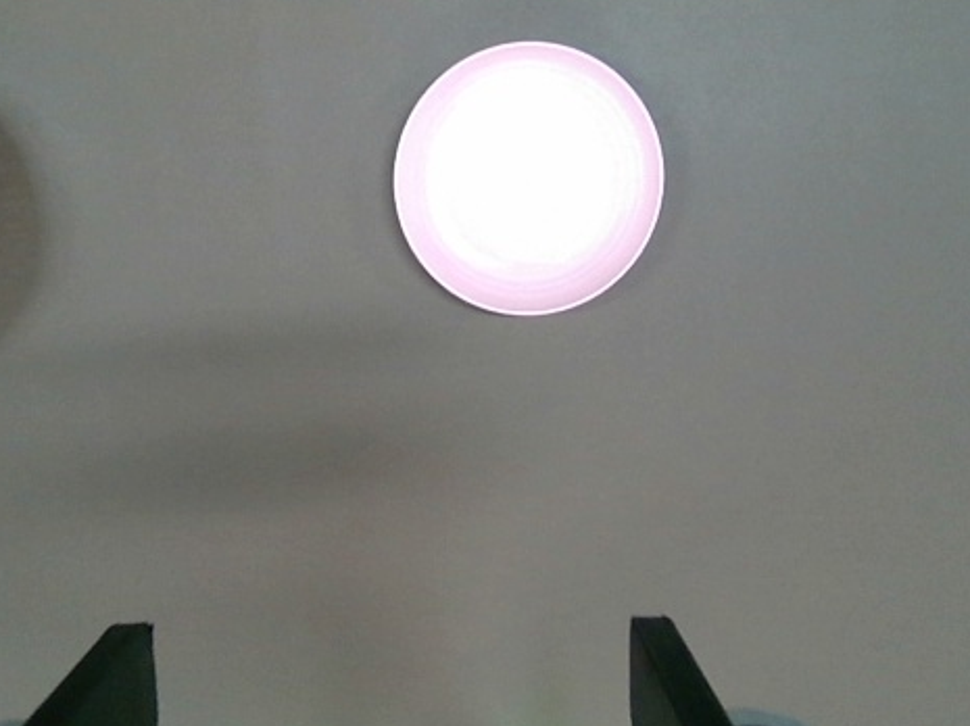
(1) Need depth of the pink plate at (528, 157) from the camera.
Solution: Close to 0.608 metres.
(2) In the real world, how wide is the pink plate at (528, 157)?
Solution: Something like 0.199 metres.
